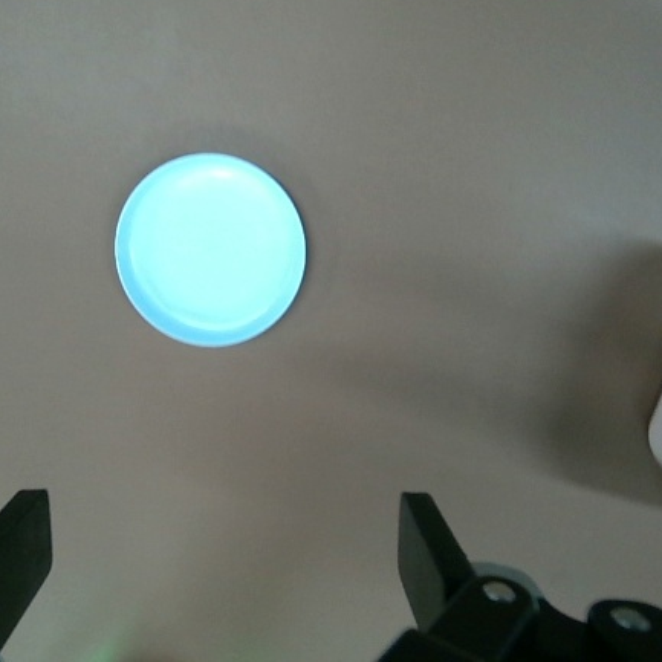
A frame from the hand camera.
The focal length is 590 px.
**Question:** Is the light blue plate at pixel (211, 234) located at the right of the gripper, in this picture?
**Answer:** no

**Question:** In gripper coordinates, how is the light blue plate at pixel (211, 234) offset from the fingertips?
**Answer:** left: 3.9 cm / up: 9.1 cm / forward: 42.7 cm

